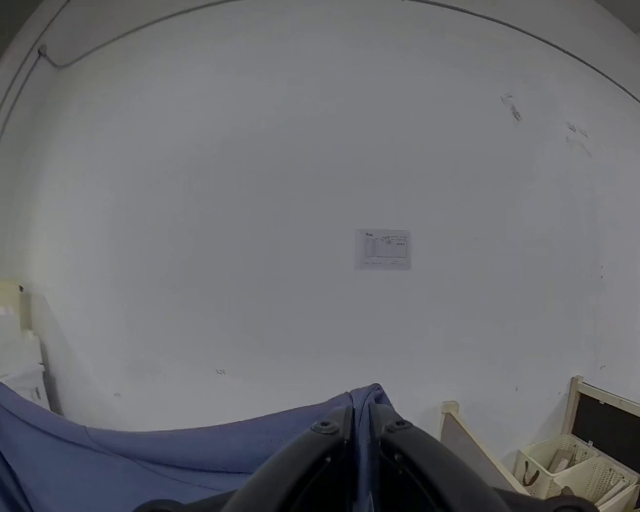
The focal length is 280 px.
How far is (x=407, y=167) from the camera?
674 millimetres

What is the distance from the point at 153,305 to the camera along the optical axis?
2.424 ft

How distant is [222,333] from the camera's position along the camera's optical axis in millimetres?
713

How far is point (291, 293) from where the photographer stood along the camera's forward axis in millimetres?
696

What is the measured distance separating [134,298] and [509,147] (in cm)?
120.5

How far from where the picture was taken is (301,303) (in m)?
0.693

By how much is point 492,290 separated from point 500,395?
33.3cm

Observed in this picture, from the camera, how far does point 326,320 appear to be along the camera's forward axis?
685mm

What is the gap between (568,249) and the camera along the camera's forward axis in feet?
2.031

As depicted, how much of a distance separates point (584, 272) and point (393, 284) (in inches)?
26.06

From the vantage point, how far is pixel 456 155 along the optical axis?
2.165 ft

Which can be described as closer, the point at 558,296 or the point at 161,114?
the point at 558,296

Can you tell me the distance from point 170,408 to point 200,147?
0.791 meters

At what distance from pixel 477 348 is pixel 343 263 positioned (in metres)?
0.439

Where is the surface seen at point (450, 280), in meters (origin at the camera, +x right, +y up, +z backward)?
(0.334, -0.058, -0.655)

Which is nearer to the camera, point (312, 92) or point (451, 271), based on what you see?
point (451, 271)

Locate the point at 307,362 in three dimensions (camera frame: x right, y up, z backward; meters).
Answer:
(-0.039, -0.275, -0.687)

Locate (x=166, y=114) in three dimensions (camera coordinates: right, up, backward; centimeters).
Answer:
(-50.6, 46.0, -75.0)

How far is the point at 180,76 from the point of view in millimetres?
755

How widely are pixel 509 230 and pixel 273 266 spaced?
64.7cm
